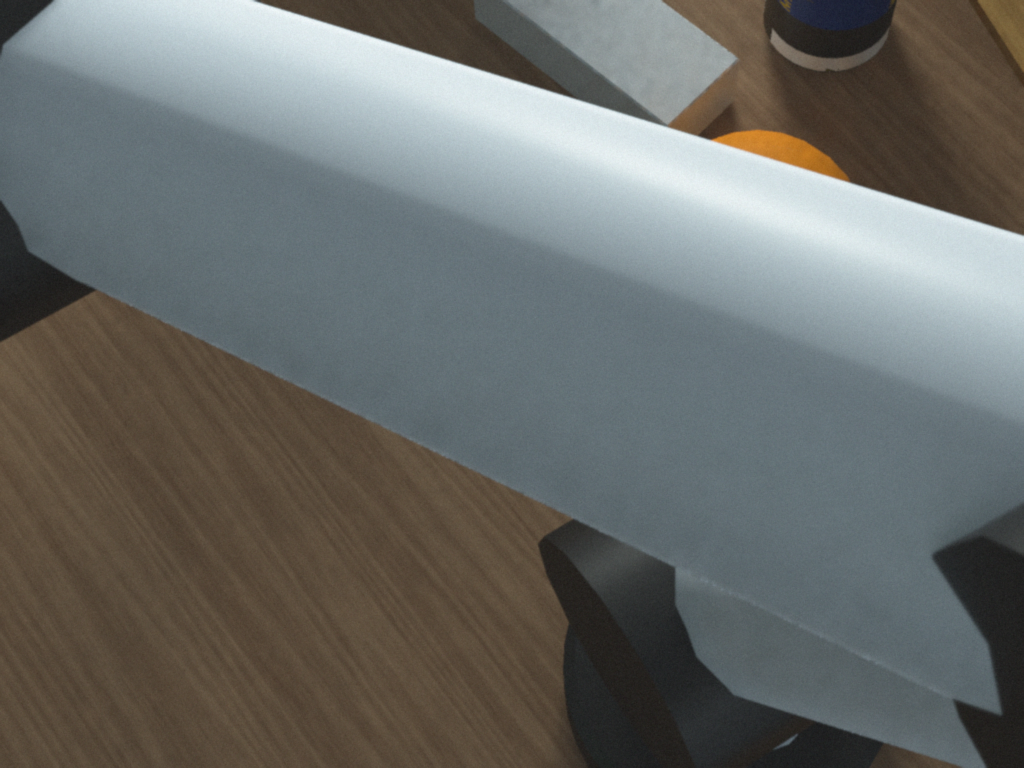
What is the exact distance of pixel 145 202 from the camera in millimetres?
331

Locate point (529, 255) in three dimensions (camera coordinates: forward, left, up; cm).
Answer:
(27.8, -0.3, 2.0)

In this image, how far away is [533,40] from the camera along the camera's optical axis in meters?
0.740

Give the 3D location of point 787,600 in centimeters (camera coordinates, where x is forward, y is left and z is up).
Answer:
(26.2, -4.0, -3.2)

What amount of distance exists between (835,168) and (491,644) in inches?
8.50

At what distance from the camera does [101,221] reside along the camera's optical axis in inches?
13.45

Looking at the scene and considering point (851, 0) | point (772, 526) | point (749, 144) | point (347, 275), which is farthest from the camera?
point (851, 0)

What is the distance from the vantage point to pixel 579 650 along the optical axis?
62.0 cm

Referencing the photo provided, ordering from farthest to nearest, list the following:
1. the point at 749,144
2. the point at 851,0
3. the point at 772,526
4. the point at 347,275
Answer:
the point at 851,0 > the point at 749,144 > the point at 347,275 > the point at 772,526

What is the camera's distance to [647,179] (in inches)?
10.95

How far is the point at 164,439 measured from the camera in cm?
69.6

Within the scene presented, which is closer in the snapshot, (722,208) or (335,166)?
(722,208)

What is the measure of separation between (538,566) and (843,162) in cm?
21.2

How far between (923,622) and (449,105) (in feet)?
0.398

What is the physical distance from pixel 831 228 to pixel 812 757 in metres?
0.375

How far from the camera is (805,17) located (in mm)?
716

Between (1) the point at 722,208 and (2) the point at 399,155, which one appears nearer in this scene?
(1) the point at 722,208

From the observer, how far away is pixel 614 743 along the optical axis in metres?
0.607

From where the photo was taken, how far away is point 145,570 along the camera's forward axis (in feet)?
2.216

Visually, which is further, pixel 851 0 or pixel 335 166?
pixel 851 0

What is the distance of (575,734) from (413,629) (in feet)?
0.249

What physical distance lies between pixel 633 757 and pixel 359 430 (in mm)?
172

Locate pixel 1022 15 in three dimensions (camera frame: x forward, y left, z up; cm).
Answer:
(74.9, -21.3, 15.4)
